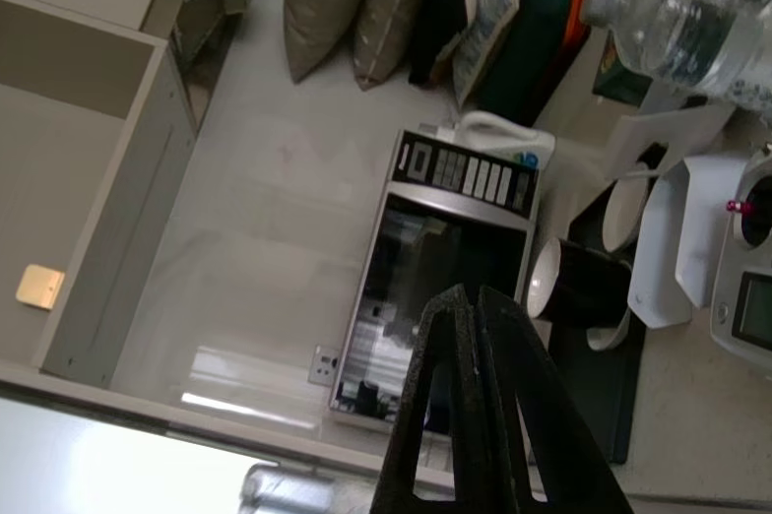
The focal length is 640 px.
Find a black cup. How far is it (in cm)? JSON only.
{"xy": [580, 280], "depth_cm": 68.6}
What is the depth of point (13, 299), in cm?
124.7
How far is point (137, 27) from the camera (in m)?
1.111
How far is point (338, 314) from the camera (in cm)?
141.0
